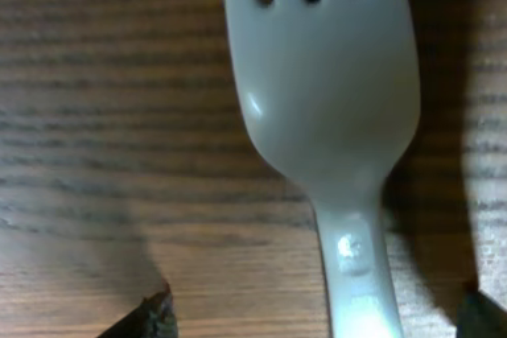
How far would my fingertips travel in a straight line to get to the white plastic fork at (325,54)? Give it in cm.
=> 5.9
